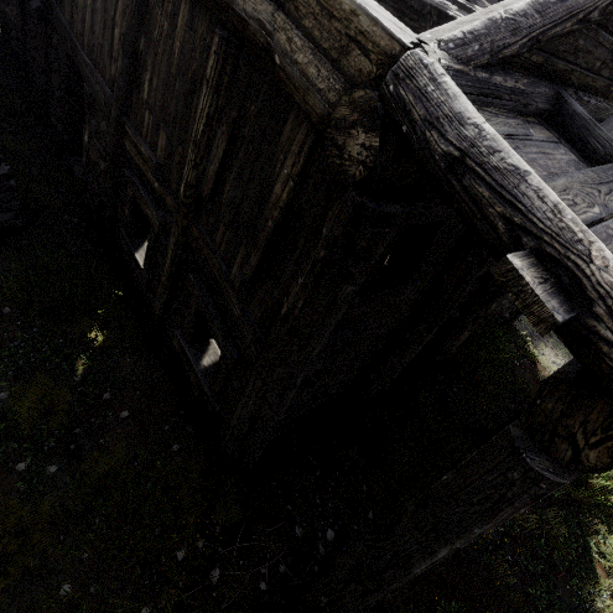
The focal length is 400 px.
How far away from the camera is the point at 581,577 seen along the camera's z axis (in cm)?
667

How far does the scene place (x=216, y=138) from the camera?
424cm

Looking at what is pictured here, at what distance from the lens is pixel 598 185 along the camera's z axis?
3.11 metres

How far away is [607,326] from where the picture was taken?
2.00 metres

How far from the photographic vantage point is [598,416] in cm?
229

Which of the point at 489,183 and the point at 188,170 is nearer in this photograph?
the point at 489,183

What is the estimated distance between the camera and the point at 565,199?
8.89 ft

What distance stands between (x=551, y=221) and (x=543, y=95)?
7.26ft

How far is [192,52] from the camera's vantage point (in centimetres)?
439

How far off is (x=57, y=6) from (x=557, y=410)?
35.0 ft

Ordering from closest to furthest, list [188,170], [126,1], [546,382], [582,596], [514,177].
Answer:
[514,177], [546,382], [188,170], [126,1], [582,596]

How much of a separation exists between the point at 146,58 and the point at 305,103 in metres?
3.43

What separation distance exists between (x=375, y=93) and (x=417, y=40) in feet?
1.64

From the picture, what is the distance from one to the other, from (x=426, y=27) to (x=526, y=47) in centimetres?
226

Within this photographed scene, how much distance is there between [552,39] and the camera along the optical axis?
3.01 meters

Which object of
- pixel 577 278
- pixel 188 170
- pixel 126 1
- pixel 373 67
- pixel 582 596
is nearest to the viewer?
pixel 577 278

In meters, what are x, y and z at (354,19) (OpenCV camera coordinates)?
(0.33, -2.02, 2.75)

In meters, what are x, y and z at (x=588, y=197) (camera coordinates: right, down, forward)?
(2.00, -0.78, 2.90)

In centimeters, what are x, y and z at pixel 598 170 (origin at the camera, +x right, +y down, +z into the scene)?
(234, -110, 329)

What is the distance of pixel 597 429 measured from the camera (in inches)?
90.9

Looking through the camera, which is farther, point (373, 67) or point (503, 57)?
point (503, 57)

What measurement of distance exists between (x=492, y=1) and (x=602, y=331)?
20.9m

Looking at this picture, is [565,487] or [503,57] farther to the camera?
[565,487]
